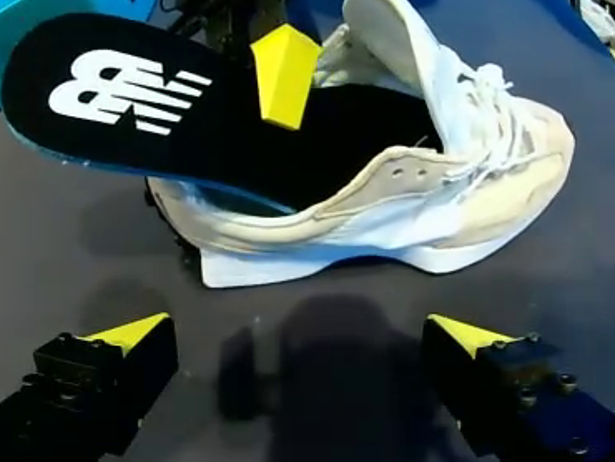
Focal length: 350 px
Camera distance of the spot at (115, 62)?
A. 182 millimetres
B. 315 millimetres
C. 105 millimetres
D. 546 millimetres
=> C
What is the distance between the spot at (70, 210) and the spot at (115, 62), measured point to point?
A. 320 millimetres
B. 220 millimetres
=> B
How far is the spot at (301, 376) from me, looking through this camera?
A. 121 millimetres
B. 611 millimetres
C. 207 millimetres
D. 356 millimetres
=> C
